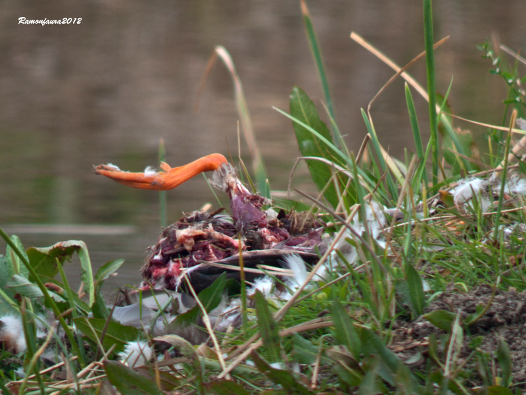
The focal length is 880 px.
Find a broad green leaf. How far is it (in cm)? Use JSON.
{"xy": [313, 143], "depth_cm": 88.1}
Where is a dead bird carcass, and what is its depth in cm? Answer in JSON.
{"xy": [219, 231], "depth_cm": 74.0}
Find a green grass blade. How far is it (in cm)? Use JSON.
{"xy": [244, 118], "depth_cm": 81.4}
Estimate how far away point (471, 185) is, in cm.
74.6
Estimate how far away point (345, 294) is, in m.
0.640
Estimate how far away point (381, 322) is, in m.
0.595
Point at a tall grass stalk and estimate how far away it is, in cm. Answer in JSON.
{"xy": [162, 193], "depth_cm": 84.6}
